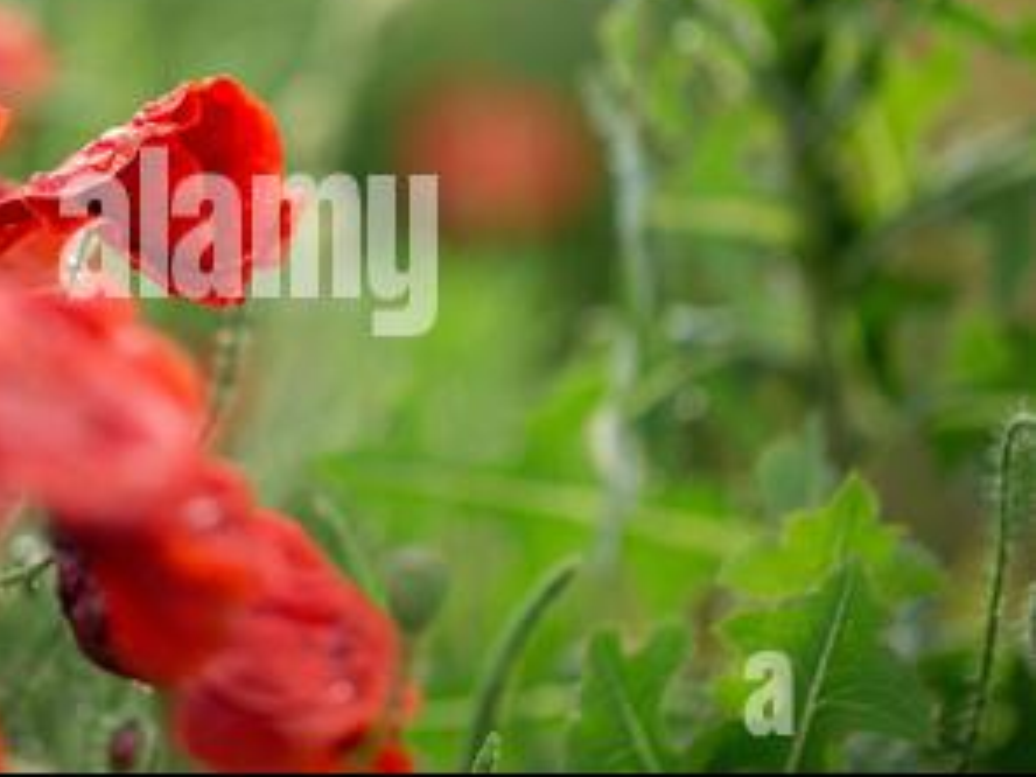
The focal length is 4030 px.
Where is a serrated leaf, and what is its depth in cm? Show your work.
Position in the image: (824, 677)
Endpoints: (740, 768), (883, 610)
Apparent size = sqrt((883 - 740)^2 + (768 - 610)^2) = 213 px
True size ≈ 3.9 cm
Depth = focal length * true size / apparent size = 4030 * 3.9 / 213 = 73.8 cm
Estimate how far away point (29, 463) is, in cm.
51.8
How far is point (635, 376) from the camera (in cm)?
93.0
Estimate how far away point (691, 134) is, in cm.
96.3
